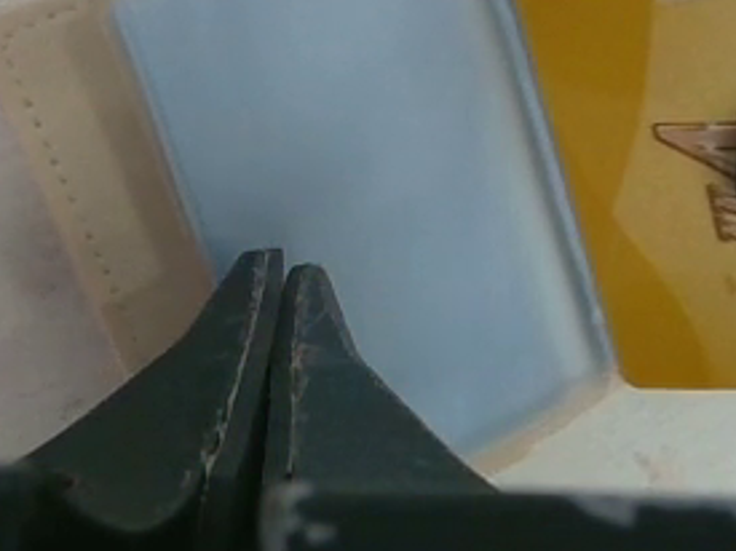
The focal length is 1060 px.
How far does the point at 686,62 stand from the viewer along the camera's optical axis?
16.1 cm

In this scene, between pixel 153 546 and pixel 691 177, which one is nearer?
pixel 153 546

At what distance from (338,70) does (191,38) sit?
0.024 meters

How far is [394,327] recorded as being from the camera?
0.179 meters

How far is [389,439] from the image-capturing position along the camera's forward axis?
8.6cm

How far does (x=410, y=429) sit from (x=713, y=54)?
0.314 feet

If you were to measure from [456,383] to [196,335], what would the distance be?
0.269 feet

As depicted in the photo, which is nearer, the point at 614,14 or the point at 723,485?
the point at 614,14

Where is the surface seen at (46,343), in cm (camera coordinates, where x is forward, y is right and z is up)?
(16.0, -4.9, -1.0)

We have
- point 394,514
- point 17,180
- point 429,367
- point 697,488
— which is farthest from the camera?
point 697,488

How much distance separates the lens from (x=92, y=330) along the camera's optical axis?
0.534 feet

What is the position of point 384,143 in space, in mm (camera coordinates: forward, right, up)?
(170, 2, 22)

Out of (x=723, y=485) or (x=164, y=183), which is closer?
(x=164, y=183)

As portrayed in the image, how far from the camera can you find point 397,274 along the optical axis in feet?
0.580

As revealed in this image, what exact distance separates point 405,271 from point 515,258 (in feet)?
0.068

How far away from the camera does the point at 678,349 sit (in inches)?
7.31

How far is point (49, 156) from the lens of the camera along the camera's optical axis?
154mm

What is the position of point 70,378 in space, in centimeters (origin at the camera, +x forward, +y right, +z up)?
(16.3, -4.6, -1.6)

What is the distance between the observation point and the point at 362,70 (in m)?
0.166

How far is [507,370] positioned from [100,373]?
0.231 feet

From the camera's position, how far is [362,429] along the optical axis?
0.088 metres

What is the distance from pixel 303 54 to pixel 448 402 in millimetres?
66

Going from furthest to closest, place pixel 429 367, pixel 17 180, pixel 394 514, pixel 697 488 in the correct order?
1. pixel 697 488
2. pixel 429 367
3. pixel 17 180
4. pixel 394 514
